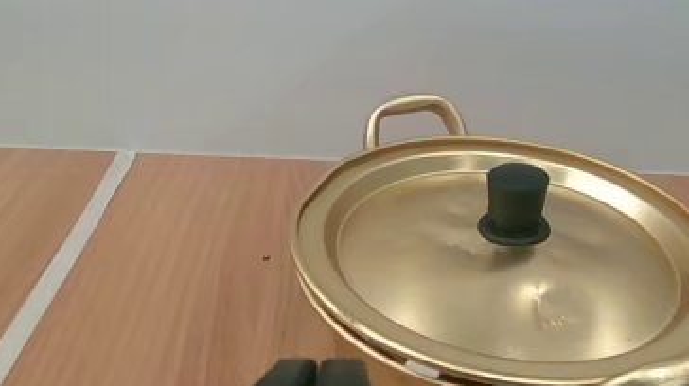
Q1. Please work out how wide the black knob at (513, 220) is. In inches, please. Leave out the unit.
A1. 0.8

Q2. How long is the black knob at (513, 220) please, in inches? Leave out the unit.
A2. 1.2

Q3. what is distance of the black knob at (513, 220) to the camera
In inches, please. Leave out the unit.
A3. 11.0

